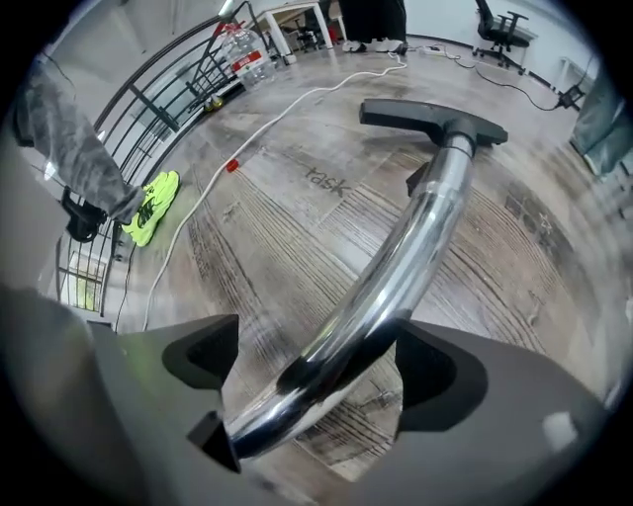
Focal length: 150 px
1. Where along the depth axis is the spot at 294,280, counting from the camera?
17.5cm
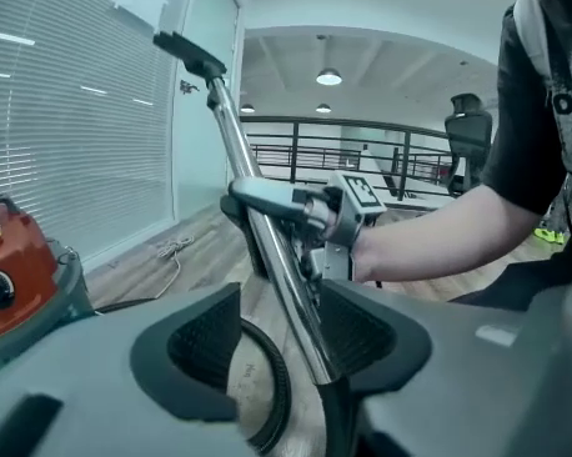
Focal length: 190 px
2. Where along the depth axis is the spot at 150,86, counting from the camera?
74.9cm
